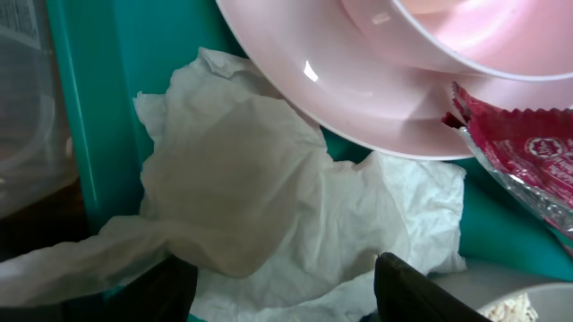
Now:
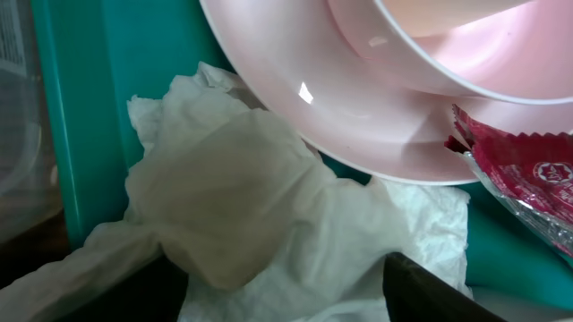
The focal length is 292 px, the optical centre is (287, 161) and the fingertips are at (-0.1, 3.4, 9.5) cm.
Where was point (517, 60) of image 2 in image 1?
[519, 37]
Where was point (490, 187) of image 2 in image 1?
[484, 162]
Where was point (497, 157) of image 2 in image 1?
[491, 133]
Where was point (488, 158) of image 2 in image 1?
[483, 134]
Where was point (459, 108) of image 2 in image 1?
[459, 86]
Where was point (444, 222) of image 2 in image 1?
[440, 197]
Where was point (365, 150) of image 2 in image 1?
[366, 126]
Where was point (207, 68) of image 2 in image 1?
[208, 54]
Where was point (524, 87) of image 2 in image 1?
[523, 64]
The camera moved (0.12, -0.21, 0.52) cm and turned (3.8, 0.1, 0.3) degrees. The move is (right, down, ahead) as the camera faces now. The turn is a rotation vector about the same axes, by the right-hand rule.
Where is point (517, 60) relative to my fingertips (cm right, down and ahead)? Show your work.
In image 1: (519, 37)
Lens distortion: small
Corrected for the turn = (519, 37) rotated by (-3.8, -0.1, -0.3) degrees = (512, 58)
Parallax in x = 512 − 517 = -5 px, too small to triangulate
Depth by eye ≈ 12.2 cm
Right of the camera ≈ 9.8 cm
Down from the camera ≈ -4.3 cm
Offset = (right, down, depth) − fingertips = (9.8, -4.3, 12.2) − (-0.1, 3.4, 9.5) = (9.9, -7.7, 2.7) cm
Between the fingers? no
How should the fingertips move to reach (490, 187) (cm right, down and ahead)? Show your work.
In image 1: (484, 162)
Lens distortion: small
Corrected for the turn = (484, 162) rotated by (-3.8, -0.1, -0.3) degrees = (484, 180)
Parallax in y = 180 − 187 = -7 px, too small to triangulate
Depth by eye ≈ 10.3 cm
Right of the camera = (x − centre x) × depth ÷ focal length = (490 − 287) × 10.3 ÷ 292 = 7.2 cm
Down from the camera = (y − centre y) × depth ÷ focal length = (187 − 161) × 10.3 ÷ 292 = 0.9 cm
Offset = (right, down, depth) − fingertips = (7.2, 0.9, 10.3) − (-0.1, 3.4, 9.5) = (7.3, -2.5, 0.8) cm
Between the fingers? no
